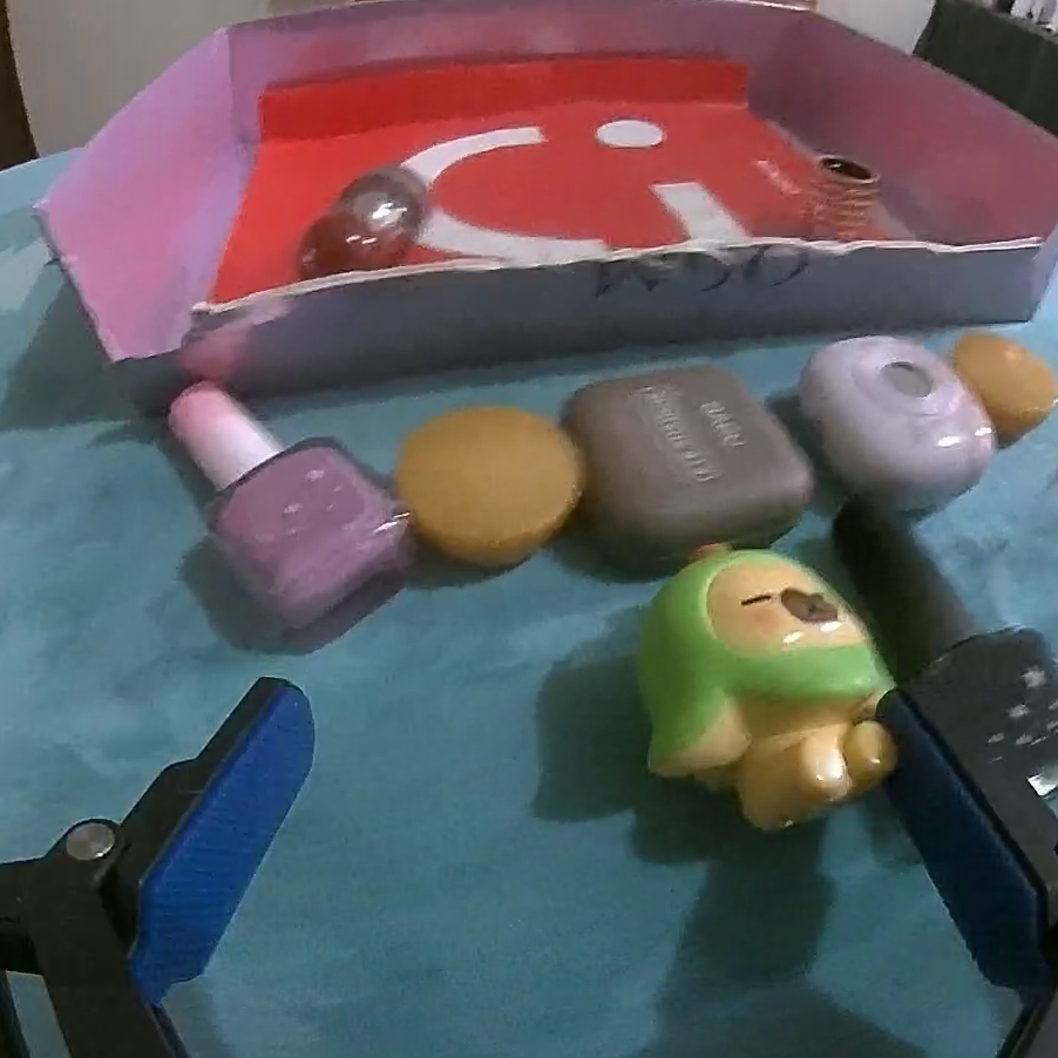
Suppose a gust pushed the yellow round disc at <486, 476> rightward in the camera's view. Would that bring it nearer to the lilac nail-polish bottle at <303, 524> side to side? No.
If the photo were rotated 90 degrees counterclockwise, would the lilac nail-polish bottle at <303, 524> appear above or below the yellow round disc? Below.
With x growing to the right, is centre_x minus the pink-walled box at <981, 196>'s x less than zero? Yes.
